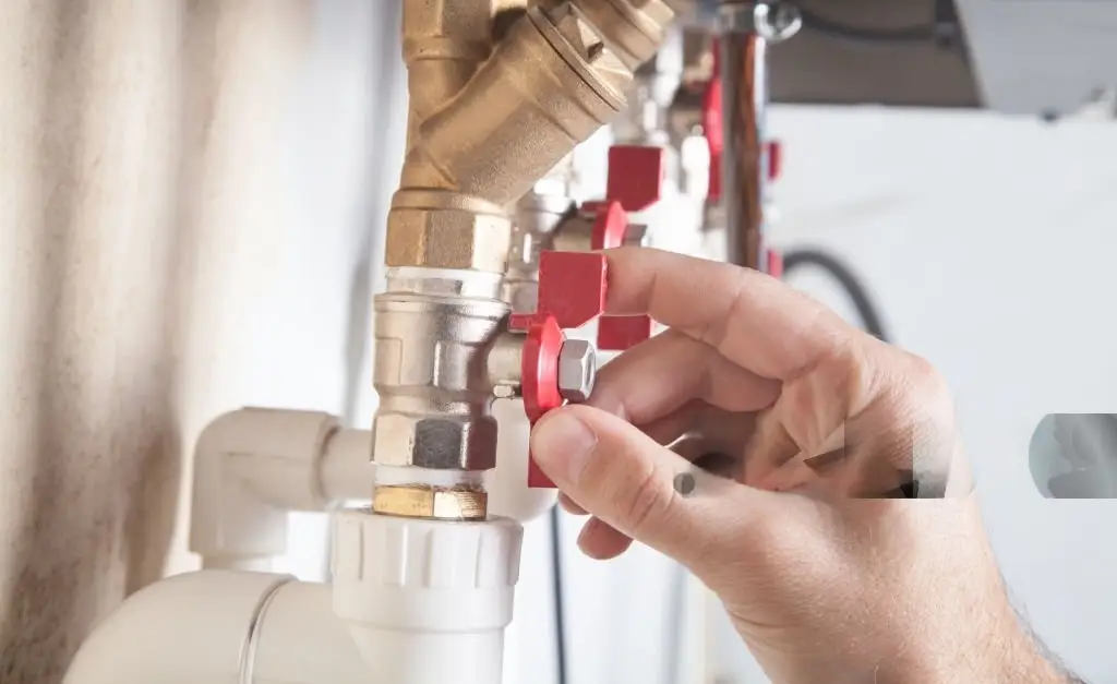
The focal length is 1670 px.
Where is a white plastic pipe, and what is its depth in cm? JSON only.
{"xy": [314, 477], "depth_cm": 39.1}
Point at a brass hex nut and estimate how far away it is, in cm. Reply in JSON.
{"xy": [434, 441], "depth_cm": 34.2}
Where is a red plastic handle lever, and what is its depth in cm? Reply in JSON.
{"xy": [547, 325], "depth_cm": 33.9}
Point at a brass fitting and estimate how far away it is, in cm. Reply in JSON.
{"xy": [446, 231], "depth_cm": 34.4}
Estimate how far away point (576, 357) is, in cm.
34.4
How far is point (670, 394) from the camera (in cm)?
42.3
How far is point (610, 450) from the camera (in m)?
0.33
